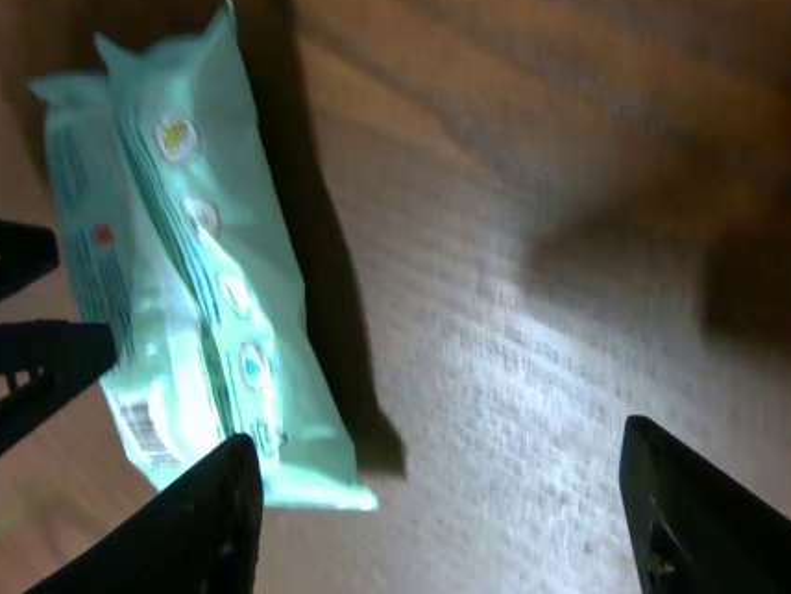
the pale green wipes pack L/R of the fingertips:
left
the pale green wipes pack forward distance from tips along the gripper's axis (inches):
2.4
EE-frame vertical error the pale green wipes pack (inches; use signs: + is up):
+0.4
